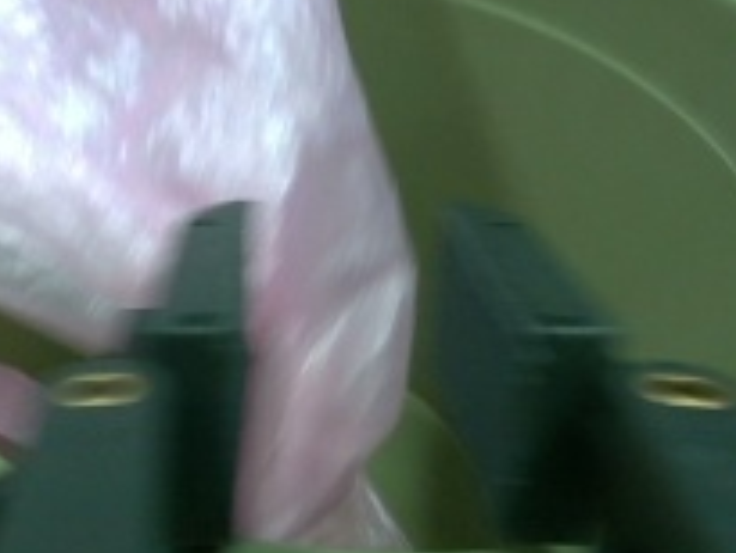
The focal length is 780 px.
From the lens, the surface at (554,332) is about 3.1 inches away.
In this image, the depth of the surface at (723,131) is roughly 8.0 inches.
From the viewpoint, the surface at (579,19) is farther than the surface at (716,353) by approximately 1.4 inches.
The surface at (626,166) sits 8.9 inches from the camera.
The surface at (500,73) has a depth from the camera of 9.6 inches.
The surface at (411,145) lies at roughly 10.4 inches from the camera.
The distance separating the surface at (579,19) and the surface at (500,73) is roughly 1.1 inches.
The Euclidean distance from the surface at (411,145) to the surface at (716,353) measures 4.5 inches.
